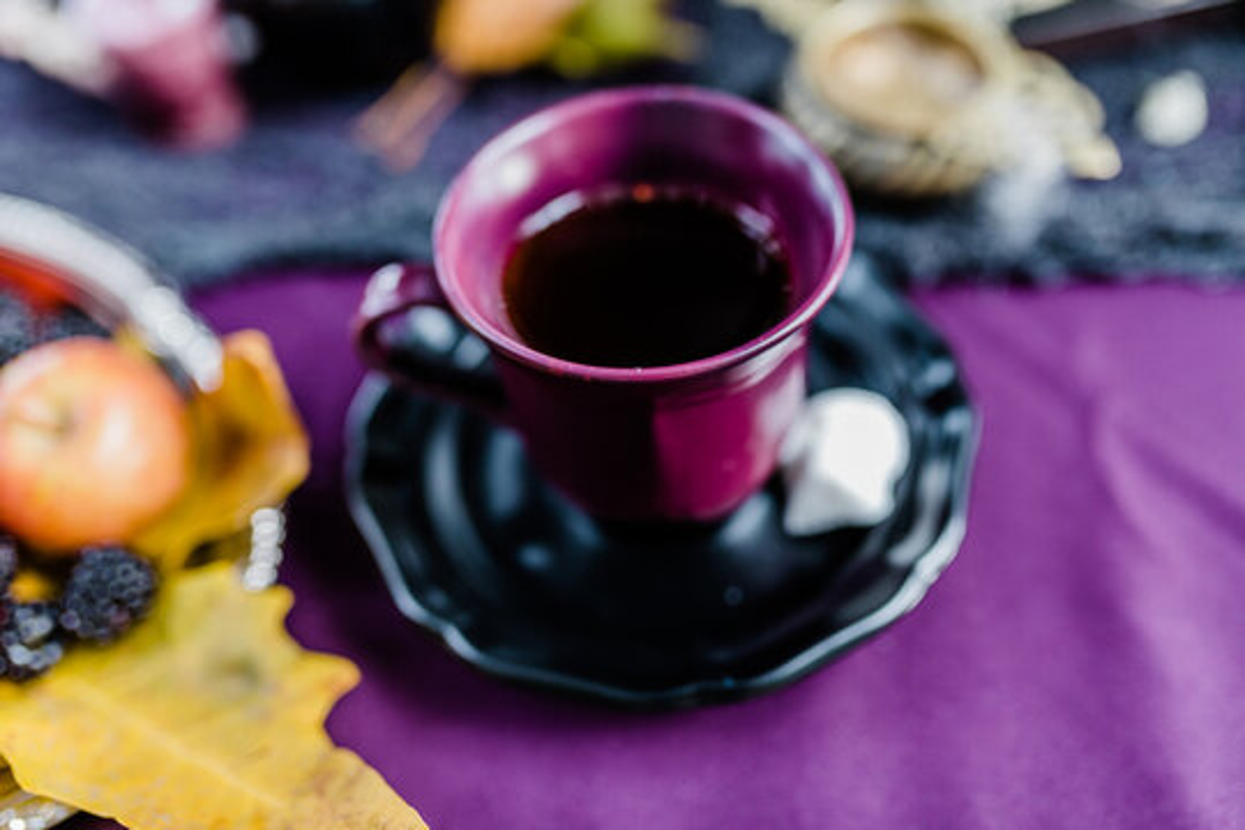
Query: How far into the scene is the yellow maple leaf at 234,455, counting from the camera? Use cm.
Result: 39.9 centimeters
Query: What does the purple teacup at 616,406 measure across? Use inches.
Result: 3.6 inches
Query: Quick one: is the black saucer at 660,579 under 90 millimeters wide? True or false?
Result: false
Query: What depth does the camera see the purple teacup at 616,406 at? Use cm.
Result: 33.7 centimeters
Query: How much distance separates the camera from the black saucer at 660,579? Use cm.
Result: 38.0 centimeters
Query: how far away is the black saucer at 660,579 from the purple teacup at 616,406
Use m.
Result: 0.059 meters
